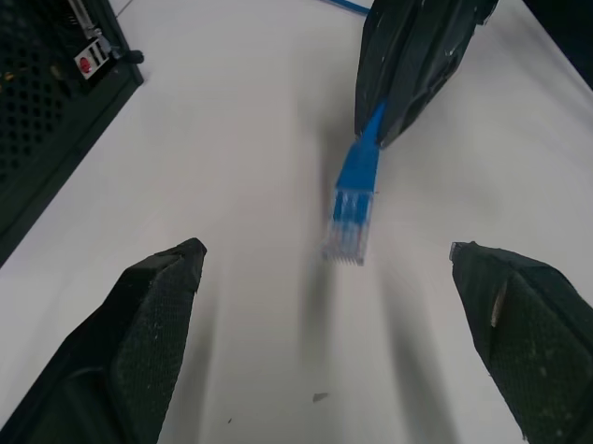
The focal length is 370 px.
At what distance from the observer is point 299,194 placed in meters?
0.197

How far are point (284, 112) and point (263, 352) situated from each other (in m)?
0.157

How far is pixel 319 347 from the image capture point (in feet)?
0.476

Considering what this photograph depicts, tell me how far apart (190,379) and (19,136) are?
0.528 ft

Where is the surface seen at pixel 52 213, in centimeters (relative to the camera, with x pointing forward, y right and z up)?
(21.3, -14.2, 0.5)

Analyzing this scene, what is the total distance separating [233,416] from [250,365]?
0.019 m

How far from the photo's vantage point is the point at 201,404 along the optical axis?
13.6cm

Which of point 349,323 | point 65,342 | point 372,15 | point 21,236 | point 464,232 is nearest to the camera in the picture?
point 65,342

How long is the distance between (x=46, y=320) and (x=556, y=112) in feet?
0.995

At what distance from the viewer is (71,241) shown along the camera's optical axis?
7.77 inches

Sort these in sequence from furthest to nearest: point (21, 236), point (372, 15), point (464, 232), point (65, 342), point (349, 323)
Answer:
point (21, 236), point (464, 232), point (349, 323), point (372, 15), point (65, 342)

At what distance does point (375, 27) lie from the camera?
12.3cm

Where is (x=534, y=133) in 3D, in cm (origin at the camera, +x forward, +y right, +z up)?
(21.3, 14.0, 5.2)

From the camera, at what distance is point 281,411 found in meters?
0.132

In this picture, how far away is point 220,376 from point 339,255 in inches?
2.64

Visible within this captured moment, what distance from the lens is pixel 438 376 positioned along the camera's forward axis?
133 millimetres

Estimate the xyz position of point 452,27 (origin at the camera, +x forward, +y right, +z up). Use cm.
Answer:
(11.1, 4.7, 5.9)

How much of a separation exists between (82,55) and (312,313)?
219mm

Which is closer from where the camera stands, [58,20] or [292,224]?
[292,224]

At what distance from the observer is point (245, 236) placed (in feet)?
0.600

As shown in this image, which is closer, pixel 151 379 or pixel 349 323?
pixel 151 379

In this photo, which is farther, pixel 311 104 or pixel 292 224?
pixel 311 104

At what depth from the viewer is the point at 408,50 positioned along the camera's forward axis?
11.4 centimetres
